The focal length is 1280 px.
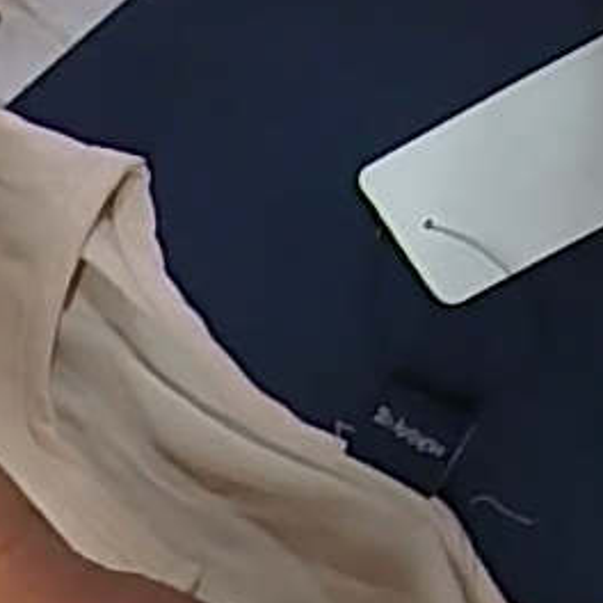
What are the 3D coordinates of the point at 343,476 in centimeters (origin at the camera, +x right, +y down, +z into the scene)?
(1.1, 4.4, 32.2)

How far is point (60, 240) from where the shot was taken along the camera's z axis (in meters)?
0.34

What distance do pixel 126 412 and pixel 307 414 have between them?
0.153 ft

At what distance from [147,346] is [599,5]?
0.17 meters

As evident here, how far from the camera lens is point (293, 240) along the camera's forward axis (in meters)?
0.35

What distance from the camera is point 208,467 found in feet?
1.07

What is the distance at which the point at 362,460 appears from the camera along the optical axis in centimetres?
32.2

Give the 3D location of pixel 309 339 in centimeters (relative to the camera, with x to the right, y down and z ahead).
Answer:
(0.2, 1.0, 34.0)

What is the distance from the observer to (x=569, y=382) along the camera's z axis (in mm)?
345

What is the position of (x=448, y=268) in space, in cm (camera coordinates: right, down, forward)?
(4.0, -0.9, 34.7)

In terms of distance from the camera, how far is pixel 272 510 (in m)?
0.32

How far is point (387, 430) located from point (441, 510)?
24 mm

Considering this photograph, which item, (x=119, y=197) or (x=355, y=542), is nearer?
(x=355, y=542)

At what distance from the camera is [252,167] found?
0.37 meters

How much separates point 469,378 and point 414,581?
0.06 m

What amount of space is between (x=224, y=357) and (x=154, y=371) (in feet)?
0.06

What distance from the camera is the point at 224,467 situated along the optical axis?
327 mm

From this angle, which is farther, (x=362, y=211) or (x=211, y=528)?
(x=362, y=211)

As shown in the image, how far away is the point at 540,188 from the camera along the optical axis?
0.35 metres

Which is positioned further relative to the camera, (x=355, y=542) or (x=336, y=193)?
(x=336, y=193)

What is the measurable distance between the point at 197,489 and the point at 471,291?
91 millimetres
